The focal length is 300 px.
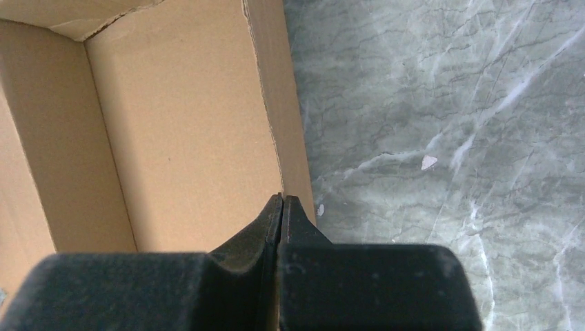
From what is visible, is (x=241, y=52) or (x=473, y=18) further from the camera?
(x=241, y=52)

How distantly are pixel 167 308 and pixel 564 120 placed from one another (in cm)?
19.3

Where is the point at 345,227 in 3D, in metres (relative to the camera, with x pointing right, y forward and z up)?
(0.032, 0.201, -0.042)

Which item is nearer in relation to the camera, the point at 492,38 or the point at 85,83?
the point at 492,38

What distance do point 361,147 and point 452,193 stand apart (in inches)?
2.34

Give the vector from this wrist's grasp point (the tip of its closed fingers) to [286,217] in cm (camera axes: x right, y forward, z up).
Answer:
(0.2, -4.2, 0.0)

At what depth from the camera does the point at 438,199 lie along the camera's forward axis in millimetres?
177

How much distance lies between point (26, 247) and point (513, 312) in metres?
0.325

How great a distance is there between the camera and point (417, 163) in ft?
0.585

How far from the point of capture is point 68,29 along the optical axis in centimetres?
22.2

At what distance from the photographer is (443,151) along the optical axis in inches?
6.77

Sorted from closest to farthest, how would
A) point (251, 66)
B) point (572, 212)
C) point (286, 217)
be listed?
point (286, 217) < point (572, 212) < point (251, 66)

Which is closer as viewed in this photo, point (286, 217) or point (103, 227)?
point (286, 217)

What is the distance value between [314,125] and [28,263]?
0.232 metres

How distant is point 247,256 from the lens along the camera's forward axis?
73 millimetres

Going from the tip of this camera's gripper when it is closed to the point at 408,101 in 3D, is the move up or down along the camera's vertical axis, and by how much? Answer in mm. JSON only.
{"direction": "up", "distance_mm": 56}

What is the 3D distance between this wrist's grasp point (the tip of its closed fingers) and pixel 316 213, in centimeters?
6.2

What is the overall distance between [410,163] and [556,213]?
0.254 ft

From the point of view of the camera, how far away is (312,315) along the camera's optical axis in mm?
29

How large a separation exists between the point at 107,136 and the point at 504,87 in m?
0.284

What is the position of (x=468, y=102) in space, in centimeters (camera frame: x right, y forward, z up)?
(9.4, 16.4, 3.4)

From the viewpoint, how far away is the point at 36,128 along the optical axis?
208 mm

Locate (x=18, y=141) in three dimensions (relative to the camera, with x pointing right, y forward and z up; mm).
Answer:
(-188, 199, 16)

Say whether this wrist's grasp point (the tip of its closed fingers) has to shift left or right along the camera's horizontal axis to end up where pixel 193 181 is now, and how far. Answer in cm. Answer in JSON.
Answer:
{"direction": "left", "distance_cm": 7.5}

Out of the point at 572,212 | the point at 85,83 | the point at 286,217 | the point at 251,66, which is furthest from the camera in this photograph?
the point at 85,83

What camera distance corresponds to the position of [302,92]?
0.198 meters

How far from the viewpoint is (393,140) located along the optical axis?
18.1 centimetres
